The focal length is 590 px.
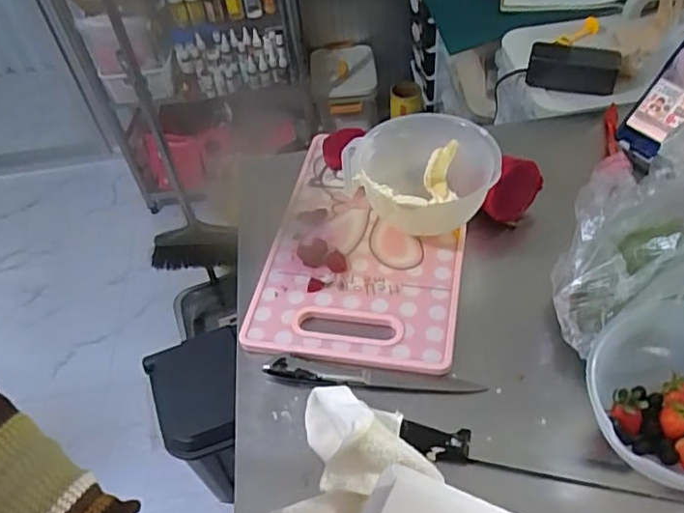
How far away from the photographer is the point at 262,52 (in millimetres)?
1513

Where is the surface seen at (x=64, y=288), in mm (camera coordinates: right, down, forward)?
(-795, 92, 1707)

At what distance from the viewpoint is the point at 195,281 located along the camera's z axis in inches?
61.05

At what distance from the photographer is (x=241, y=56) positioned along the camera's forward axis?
1520 millimetres

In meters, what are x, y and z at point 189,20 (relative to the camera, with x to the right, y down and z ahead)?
(-0.408, -0.633, 1.611)

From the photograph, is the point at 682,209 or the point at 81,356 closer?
the point at 682,209

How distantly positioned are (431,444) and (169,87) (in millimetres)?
1315

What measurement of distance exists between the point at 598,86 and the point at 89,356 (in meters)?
1.314

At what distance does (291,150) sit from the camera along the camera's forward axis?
5.683 ft

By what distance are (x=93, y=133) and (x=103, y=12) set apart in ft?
3.257

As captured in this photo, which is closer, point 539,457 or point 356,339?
point 539,457

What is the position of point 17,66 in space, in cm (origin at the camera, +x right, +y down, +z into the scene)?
(-126.6, -74.2, 235.4)

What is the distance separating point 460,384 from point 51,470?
0.358 metres

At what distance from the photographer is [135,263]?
1676 mm

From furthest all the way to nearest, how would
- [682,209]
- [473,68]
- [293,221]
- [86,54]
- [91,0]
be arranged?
[86,54] → [91,0] → [473,68] → [293,221] → [682,209]

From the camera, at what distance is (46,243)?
1.829 m

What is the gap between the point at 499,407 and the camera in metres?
0.555

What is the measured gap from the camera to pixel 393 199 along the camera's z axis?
0.607 meters

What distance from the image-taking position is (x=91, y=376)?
1.515m

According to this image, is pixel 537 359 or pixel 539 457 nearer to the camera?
pixel 539 457

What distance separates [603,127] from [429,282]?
401mm

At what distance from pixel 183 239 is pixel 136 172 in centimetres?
53.1

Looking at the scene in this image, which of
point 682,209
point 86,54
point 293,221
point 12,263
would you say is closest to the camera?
point 682,209
